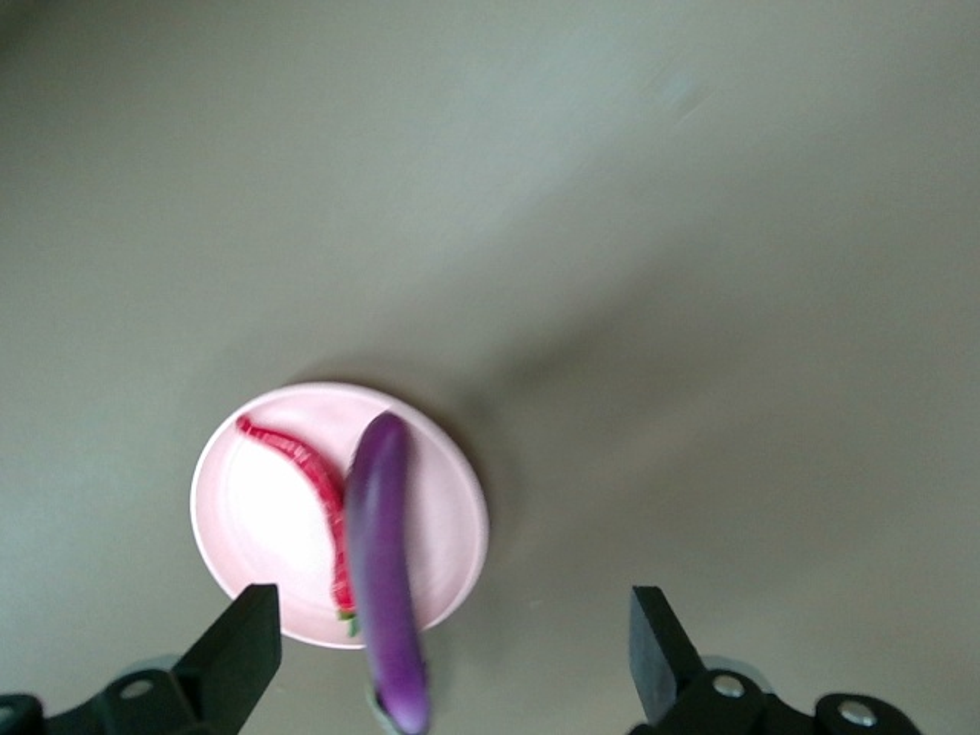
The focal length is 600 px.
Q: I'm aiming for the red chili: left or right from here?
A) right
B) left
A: B
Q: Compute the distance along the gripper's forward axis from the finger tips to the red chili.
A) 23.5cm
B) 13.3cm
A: A
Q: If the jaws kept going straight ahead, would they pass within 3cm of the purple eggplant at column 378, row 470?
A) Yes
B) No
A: B
